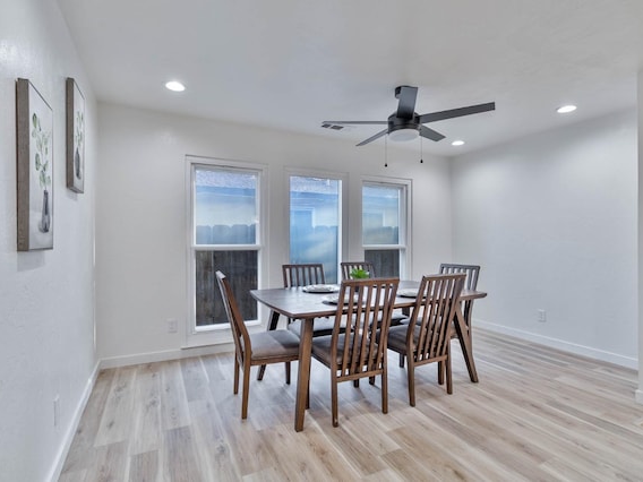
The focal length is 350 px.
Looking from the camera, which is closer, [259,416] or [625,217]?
[259,416]

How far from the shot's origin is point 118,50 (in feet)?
7.85

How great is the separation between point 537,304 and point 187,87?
4.42 metres

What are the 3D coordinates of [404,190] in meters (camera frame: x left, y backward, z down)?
(-1.20, -5.10, -0.73)

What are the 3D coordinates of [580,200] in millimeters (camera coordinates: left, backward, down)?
(-2806, -3813, -436)

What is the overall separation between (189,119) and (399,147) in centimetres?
272

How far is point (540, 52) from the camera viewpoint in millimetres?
2394

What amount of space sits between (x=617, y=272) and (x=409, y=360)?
2.53 meters

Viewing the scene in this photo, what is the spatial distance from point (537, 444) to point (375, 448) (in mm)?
987

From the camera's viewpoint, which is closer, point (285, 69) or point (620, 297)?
point (285, 69)

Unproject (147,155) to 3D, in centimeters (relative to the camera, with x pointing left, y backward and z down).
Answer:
(173, -352, -85)

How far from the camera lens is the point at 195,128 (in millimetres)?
3724

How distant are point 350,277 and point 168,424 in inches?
73.0

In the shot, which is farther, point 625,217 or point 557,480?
point 625,217

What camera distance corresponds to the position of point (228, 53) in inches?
95.1

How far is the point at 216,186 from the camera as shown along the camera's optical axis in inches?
155

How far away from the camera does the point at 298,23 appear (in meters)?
2.06

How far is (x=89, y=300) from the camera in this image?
114 inches

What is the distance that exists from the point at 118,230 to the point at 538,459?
372 cm

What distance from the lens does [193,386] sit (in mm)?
2972

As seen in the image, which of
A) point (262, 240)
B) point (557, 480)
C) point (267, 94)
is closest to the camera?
point (557, 480)

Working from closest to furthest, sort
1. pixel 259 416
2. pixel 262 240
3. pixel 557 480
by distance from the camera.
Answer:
pixel 557 480 < pixel 259 416 < pixel 262 240

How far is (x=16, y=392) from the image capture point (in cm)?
129
